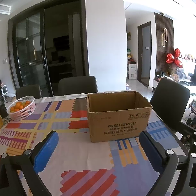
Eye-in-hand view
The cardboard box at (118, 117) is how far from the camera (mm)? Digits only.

311

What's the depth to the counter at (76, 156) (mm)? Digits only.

310

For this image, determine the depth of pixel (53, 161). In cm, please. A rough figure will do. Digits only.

28

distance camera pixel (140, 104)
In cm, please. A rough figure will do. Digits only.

40

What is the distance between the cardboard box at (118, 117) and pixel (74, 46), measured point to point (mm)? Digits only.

1548

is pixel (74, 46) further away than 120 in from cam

no

